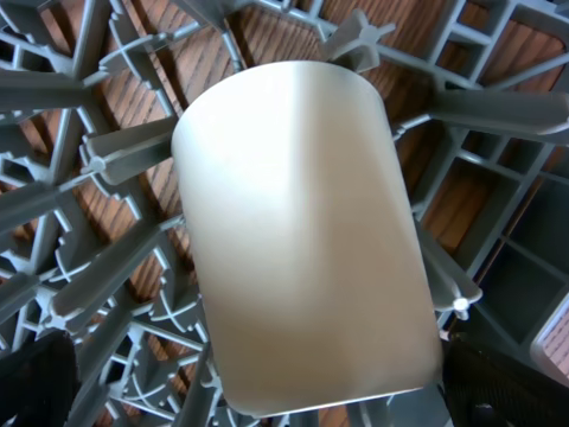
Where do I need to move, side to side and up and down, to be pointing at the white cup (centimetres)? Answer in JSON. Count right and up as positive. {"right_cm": 0.9, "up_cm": 3.0}
